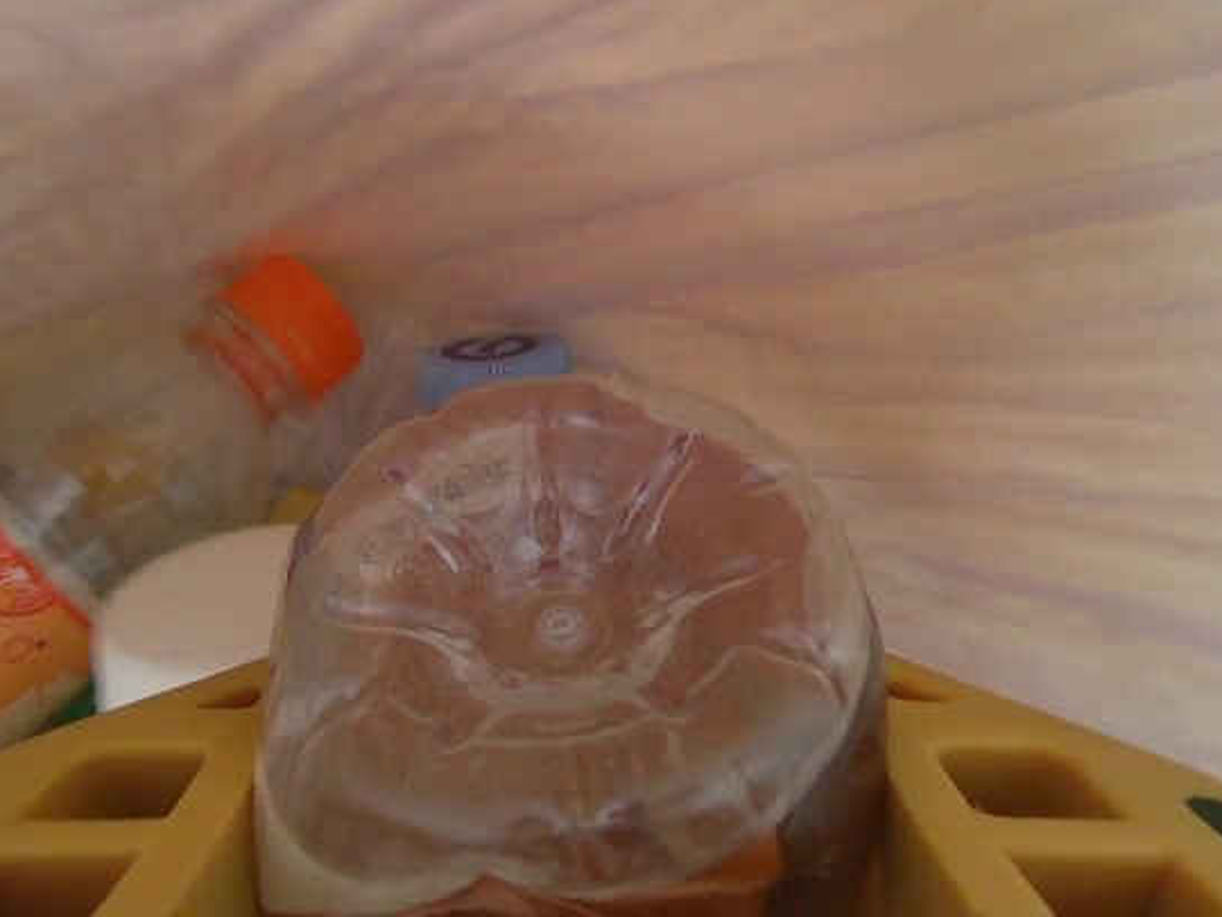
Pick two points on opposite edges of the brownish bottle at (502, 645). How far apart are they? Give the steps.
Physical size ≈ 5.3 cm
Endpoints: (272, 645), (881, 645)
Size in pixels = 881 - 272 = 609 px
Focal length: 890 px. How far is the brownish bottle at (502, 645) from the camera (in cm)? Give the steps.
Depth = focal length * physical size / size in pixels = 890 * 5.3 / 609 = 7.7 cm
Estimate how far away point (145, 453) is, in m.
0.157
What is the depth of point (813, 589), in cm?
7.6
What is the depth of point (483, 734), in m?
0.072
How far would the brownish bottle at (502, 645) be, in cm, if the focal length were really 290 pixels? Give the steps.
Depth = focal length * physical size / size in pixels = 290 * 5.3 / 609 = 2.5 cm
